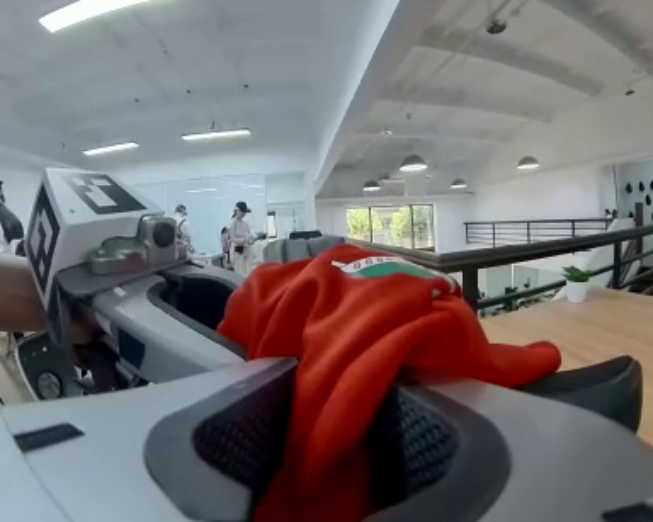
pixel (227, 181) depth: 5.51 m
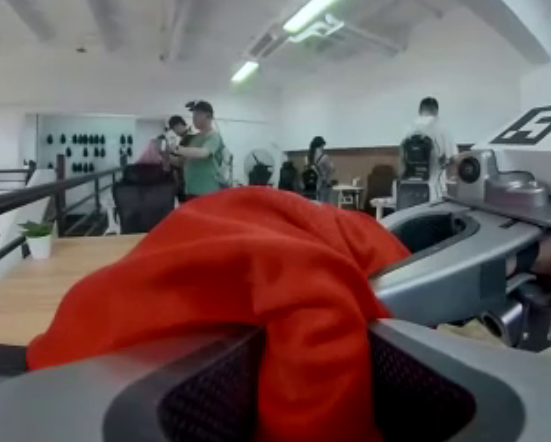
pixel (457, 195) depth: 0.17 m
